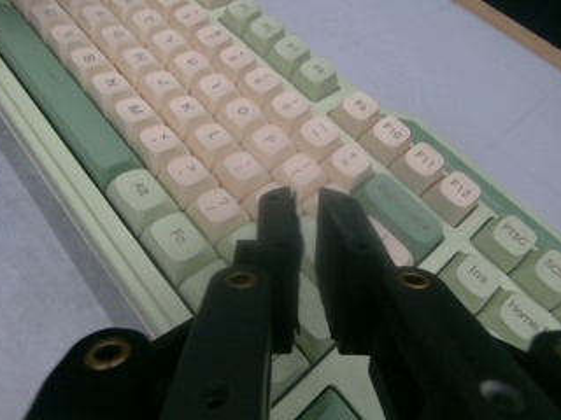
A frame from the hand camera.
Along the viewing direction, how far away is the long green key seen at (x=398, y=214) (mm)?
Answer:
I'd say 147 millimeters.
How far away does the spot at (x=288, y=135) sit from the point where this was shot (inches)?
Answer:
It's roughly 6.5 inches from the lens.
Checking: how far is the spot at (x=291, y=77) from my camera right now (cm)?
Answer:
Its depth is about 18.6 centimeters.
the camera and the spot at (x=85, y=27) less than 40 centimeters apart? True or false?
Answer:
True
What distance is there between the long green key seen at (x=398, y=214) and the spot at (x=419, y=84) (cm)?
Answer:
About 15.8 centimeters, straight-line.
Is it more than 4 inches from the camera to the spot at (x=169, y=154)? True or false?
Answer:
True
